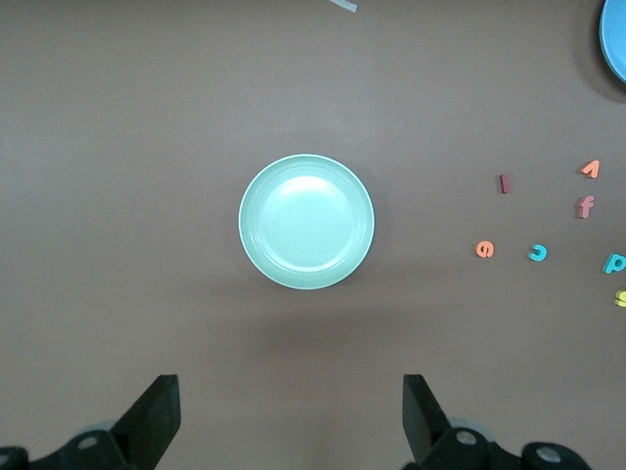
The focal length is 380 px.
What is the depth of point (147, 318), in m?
0.603
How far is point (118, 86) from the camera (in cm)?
55.9
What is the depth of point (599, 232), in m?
0.569
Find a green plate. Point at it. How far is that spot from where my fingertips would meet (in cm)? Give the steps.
Where the fingertips would meet: pixel (292, 382), depth ≈ 16.4 cm
Green plate: pixel (306, 222), depth ≈ 57.5 cm
Ahead = object depth − fingertip depth = 57.5 − 16.4 = 41.1 cm
Right of the fingertips ≈ -0.4 cm
Down from the fingertips ≈ -8.7 cm
Straight-line distance = √(ahead² + right² + down²) = √(41.1² + (-0.4)² + (-8.7)²) = 42.0 cm
